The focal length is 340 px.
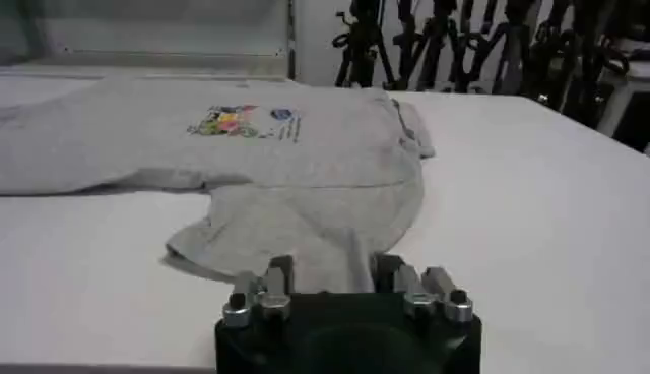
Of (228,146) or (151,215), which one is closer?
(151,215)

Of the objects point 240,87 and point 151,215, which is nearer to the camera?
point 151,215

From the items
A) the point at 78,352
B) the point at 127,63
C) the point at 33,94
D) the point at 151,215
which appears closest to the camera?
the point at 78,352

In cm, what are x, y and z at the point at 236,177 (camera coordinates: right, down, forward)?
(-8.8, -1.5, 32.0)

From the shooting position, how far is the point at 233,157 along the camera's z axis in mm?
358

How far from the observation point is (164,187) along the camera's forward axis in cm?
31.7

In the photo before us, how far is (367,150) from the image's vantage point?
382 mm

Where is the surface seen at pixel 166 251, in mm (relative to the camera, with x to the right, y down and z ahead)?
(-117, 41, 239)

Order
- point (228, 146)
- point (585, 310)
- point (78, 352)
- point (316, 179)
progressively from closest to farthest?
1. point (78, 352)
2. point (585, 310)
3. point (316, 179)
4. point (228, 146)

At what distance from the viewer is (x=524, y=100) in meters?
0.66

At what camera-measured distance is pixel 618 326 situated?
20.0cm

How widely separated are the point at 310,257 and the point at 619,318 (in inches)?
7.78

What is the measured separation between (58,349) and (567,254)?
337mm

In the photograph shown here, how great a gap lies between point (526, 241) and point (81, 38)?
5.248 feet

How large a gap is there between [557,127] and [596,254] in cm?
33.9

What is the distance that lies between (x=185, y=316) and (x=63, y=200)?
0.19 m

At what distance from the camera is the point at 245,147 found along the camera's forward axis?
1.258ft

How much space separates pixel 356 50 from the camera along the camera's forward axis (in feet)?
3.44

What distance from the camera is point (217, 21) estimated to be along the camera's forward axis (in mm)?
1269

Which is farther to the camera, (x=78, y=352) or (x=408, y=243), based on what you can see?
(x=408, y=243)

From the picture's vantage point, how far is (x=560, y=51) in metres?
1.21

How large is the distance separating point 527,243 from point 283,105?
0.39m

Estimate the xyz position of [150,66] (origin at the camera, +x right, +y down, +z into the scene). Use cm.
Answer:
(-57.4, -40.8, 107.5)
